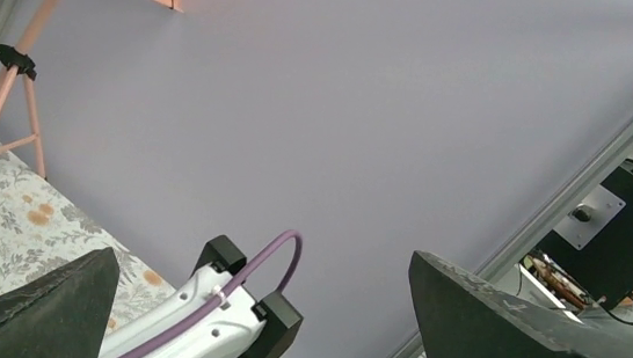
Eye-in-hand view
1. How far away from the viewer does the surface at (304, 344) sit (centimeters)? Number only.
97.6
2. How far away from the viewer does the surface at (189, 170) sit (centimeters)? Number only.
95.0
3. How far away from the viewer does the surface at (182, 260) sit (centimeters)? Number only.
98.5
